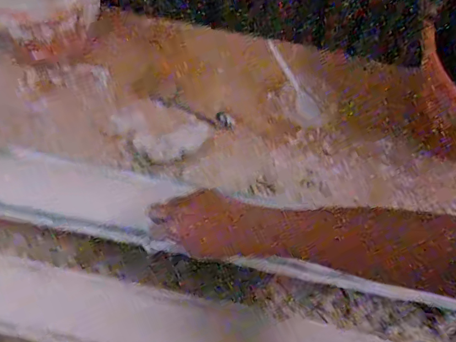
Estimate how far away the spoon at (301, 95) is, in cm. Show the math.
Edge pixels: (271, 39), (309, 126)
Physical size parallel to the image plane ≈ 17.3 cm
Apparent size = sqrt((309 - 271)^2 + (126 - 39)^2) = 95 px
Focal length ≈ 440 px
Distance from the camera = focal length * physical size / apparent size = 440 * 17.3 / 95 = 80.1 cm
